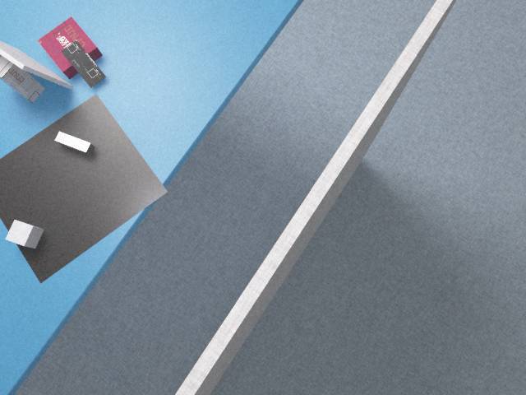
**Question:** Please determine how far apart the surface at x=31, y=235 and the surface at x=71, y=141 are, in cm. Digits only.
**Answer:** 21.5

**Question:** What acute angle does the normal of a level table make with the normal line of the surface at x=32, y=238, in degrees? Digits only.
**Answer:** 89

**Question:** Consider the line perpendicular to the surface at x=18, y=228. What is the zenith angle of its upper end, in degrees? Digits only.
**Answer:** 0

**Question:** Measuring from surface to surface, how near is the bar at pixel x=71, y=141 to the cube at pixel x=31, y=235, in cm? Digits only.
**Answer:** 18.3

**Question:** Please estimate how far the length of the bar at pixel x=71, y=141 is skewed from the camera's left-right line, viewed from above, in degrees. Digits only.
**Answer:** 21

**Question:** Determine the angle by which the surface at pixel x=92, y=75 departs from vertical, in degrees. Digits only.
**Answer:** 56

